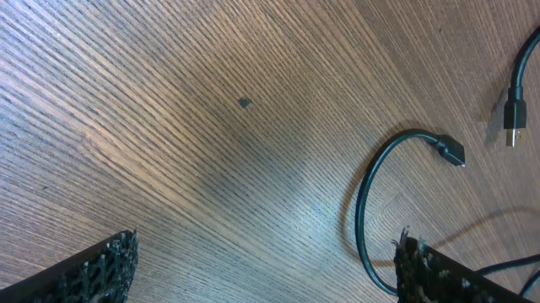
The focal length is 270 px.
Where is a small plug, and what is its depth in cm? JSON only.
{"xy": [450, 148], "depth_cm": 18.5}
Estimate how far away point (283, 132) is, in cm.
14.5
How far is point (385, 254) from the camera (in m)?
0.212
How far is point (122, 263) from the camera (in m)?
0.087
